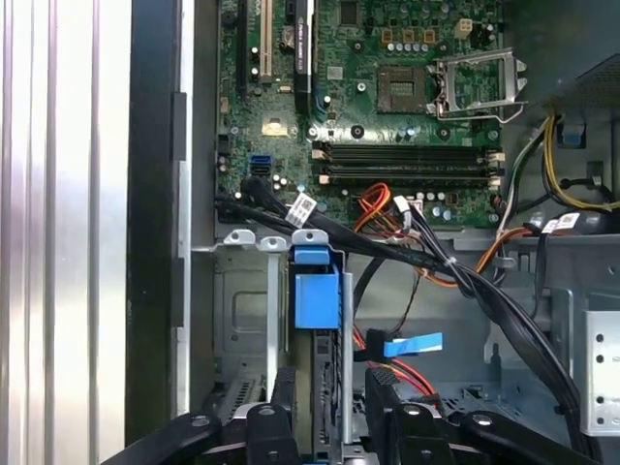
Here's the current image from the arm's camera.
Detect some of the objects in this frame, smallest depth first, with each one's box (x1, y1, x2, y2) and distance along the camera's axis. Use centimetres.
- blue pull tab: [384, 332, 443, 357], 17.9 cm
- silver metal bracket: [575, 310, 620, 438], 18.5 cm
- black cable bundle: [242, 177, 602, 461], 22.7 cm
- orange wire: [354, 183, 391, 232], 26.1 cm
- red wire: [354, 183, 390, 230], 26.4 cm
- orange wire: [426, 228, 529, 288], 31.1 cm
- yellow wire: [543, 118, 620, 210], 31.5 cm
- green motherboard: [218, 0, 502, 229], 32.0 cm
- silver metal bracket: [427, 48, 527, 124], 32.9 cm

